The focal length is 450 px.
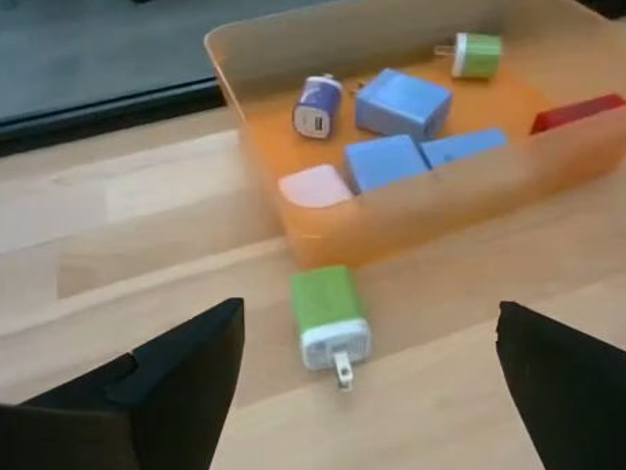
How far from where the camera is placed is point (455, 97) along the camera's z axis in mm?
352

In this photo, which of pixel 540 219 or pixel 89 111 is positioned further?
pixel 89 111

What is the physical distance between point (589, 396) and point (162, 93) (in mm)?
342

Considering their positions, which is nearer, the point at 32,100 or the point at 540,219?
the point at 540,219

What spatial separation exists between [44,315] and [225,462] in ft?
0.437

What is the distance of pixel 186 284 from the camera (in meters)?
0.257

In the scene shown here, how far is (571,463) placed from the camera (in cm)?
7.5

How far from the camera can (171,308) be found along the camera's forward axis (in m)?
0.247

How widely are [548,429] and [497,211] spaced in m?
0.210

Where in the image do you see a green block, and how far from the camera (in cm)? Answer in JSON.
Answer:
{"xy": [329, 310], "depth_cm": 20.5}

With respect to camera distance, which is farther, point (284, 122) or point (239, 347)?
point (284, 122)

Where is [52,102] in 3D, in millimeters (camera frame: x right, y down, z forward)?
(-1064, -543, 1840)

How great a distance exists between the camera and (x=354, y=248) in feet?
0.787

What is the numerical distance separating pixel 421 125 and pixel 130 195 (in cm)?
20.1

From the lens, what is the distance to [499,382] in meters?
0.213

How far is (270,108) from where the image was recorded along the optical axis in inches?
13.71

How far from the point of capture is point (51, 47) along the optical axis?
2126 mm

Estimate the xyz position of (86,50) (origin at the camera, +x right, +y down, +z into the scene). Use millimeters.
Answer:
(-1052, -861, 2095)

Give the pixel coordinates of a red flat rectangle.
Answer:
[577, 114]
